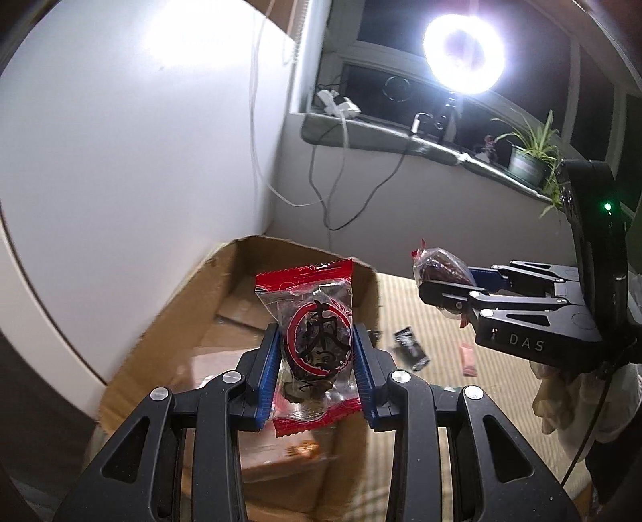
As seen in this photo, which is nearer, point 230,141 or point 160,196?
point 160,196

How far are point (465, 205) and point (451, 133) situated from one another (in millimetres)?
809

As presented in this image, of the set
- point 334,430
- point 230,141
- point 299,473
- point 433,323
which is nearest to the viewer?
point 299,473

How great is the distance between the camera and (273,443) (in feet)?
0.43

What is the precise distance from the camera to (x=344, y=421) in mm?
170

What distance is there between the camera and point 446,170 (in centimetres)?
54.9

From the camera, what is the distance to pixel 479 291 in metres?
0.13

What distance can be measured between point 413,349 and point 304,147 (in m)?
0.54

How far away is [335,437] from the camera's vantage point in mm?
168

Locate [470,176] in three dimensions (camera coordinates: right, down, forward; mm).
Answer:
(418, -245, 543)

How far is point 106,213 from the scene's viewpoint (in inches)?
5.71

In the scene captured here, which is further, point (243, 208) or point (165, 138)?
point (243, 208)

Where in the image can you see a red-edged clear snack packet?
[315, 345]

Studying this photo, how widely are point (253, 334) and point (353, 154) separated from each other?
50.6 centimetres

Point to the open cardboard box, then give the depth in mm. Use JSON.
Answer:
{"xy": [168, 321], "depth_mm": 180}

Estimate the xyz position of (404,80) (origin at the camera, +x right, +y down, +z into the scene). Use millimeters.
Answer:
(484, -1018, 1007)

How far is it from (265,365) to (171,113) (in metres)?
0.25

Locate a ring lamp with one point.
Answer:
(463, 52)

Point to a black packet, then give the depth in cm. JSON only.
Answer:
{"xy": [409, 347], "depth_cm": 25.4}

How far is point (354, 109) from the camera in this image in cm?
56.8

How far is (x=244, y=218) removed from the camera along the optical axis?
484mm
